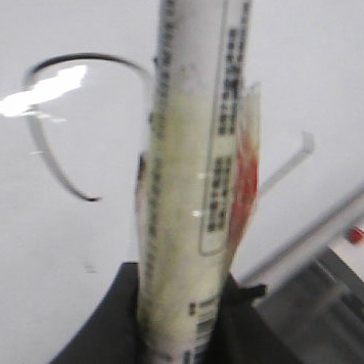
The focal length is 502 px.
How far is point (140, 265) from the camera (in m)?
0.08
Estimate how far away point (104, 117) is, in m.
0.26
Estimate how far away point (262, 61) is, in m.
0.31
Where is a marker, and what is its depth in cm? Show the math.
Location: (199, 135)
Opposite edges: (146, 170), (234, 178)
Span in the image = √((234 − 146)² + (178 − 170)²) = 88 px
True span ≈ 1.4 cm
Distance from the camera = focal length × true span / span in the image = 502 × 1.4 / 88 = 8.0 cm
